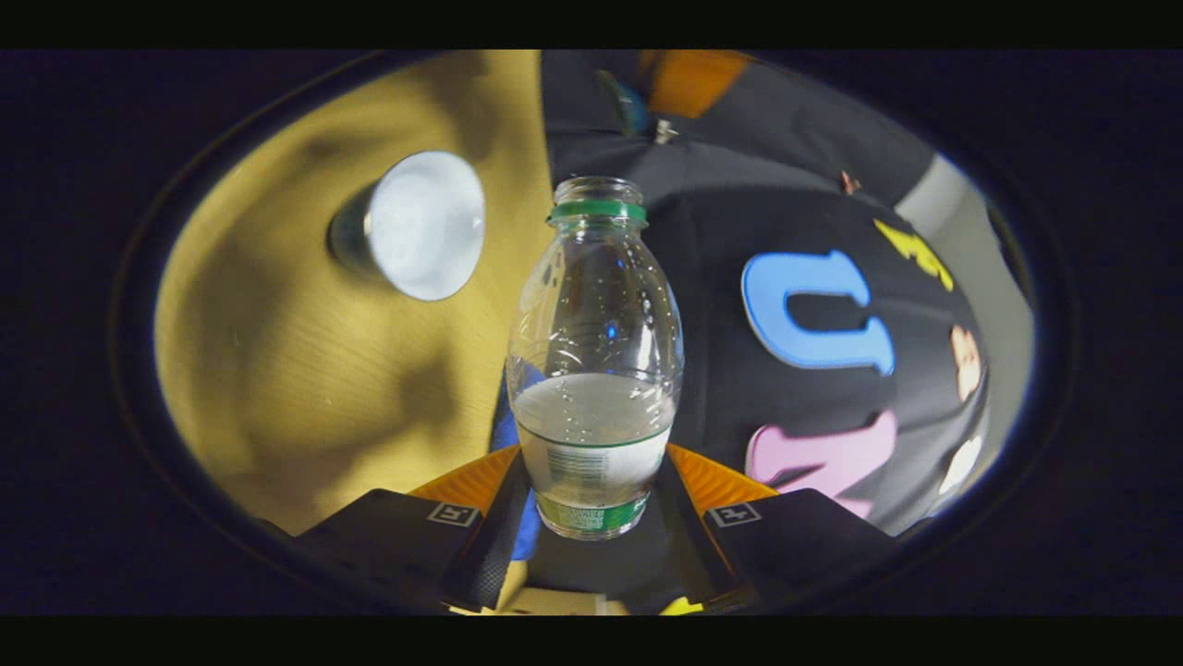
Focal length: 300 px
Ignore everything else; how wide is the bottle? A rough figure will do.
The bottle is approximately 2 in in width.
what depth is the bottle at
A rough figure will do.
The bottle lies at roughly 4 in from the camera.
